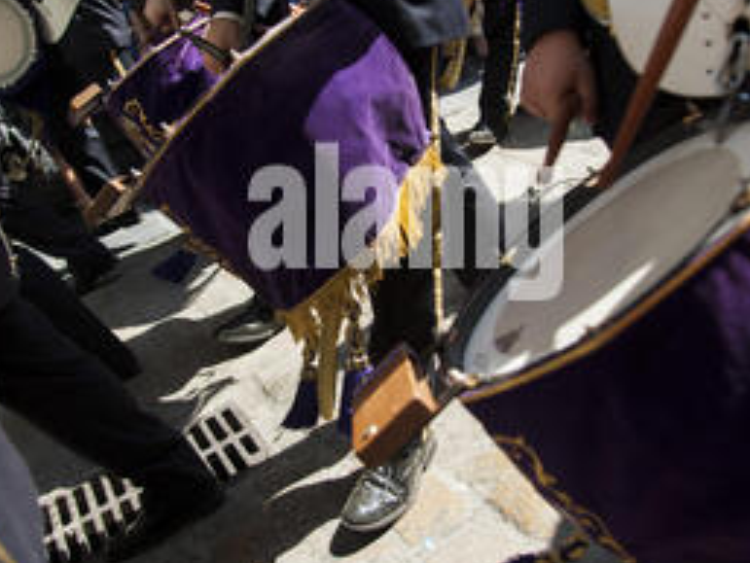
Input: How far off is the black dress shoe located at (x=161, y=520) from whoever took this picture? (in meters) Reply in plain English.
Output: That's 1.442 meters.
Input: How far off is the drum with purple cover located at (x=742, y=354) from whoever took this picture? (in meters) Reply in plain English.
Output: That's 0.684 meters.
Input: How far off is point (x=369, y=109) from whoever took this picture? (in meters) Reply in plain English.
Output: That's 1.200 meters.
Input: How far off is point (x=690, y=526) from whoever took this picture? (in meters) Reply in plain English.
Output: That's 0.740 meters.
Input: How far off is point (x=345, y=176) from whoever took this picture? (in meters) Reply in plain English.
Output: That's 1.174 meters.
Input: How far off is point (x=550, y=293) from whoever took this picture? (in meters) Reply in plain English.
Output: That's 0.900 meters.
